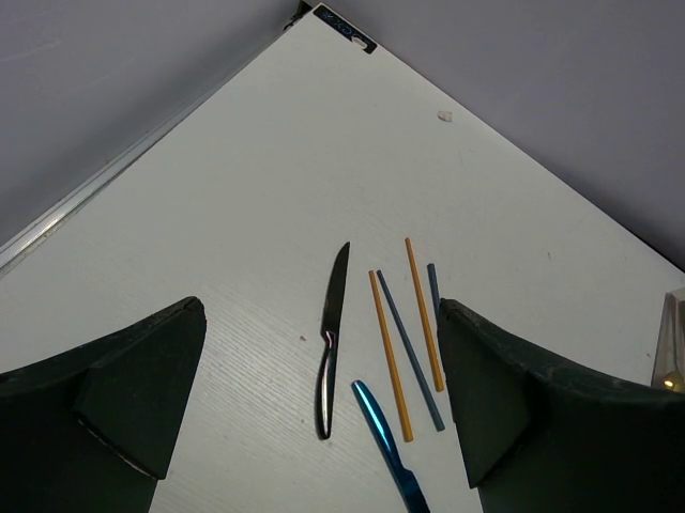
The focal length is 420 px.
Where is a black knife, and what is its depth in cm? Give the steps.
Pixel: (338, 275)
Edges: (320, 437), (338, 252)
Span in pixels = √((338 − 320)² + (437 − 252)²) = 186 px
Actual span ≈ 19.9 cm
Depth = focal length × actual span ÷ span in pixels = 420 × 19.9 ÷ 186 = 44.9 cm
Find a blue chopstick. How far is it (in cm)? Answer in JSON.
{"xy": [434, 410], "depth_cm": 44.5}
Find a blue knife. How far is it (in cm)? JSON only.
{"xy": [405, 478], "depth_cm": 40.8}
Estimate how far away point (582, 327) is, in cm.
58.0
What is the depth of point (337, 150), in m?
0.554
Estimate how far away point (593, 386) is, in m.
0.071
